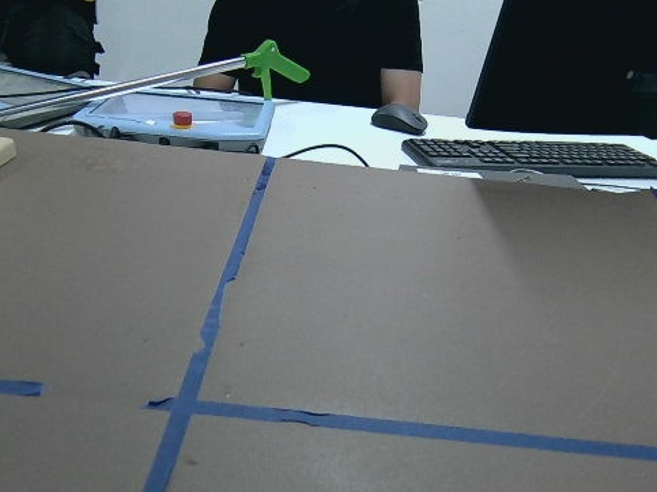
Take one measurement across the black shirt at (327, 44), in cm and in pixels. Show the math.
True span: about 49.0 cm
Endpoints: (204, 44), (420, 44)
Apparent span = 420 - 204 = 216 px
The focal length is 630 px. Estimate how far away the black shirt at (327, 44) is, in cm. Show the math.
Depth = focal length * true span / apparent span = 630 * 49.0 / 216 = 142.9 cm
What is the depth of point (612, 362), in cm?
38.6
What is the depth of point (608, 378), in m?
0.37
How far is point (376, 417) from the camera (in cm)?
32.1
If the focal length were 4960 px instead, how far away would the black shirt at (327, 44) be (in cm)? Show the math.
Depth = focal length * true span / apparent span = 4960 * 49.0 / 216 = 1125.2 cm
